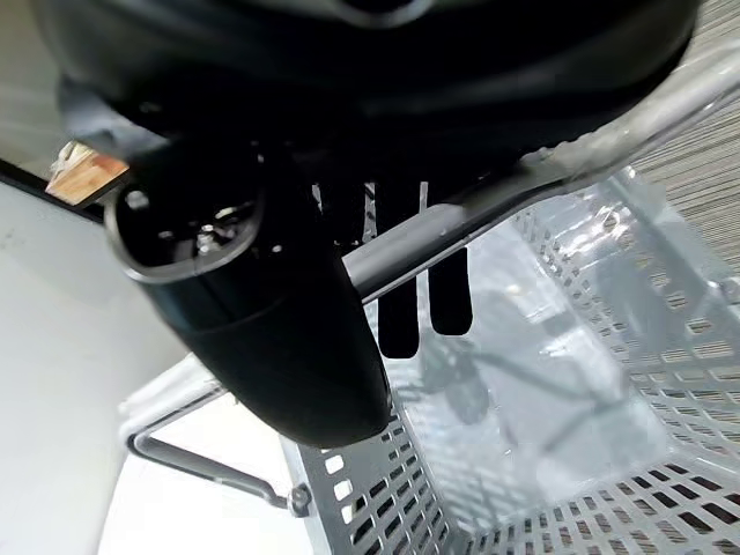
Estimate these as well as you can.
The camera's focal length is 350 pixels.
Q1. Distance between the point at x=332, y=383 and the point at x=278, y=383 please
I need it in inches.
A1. 0.4 in.

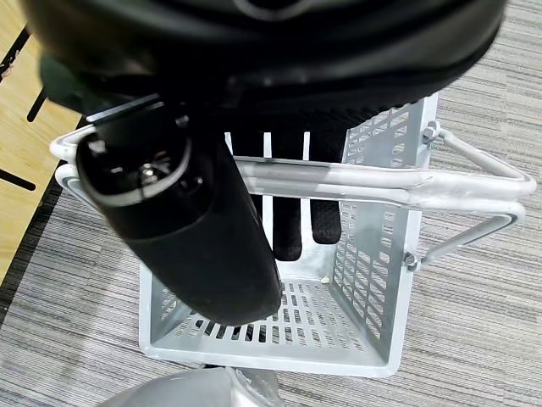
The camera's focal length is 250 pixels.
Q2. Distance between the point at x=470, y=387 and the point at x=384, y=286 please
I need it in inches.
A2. 18.7 in.

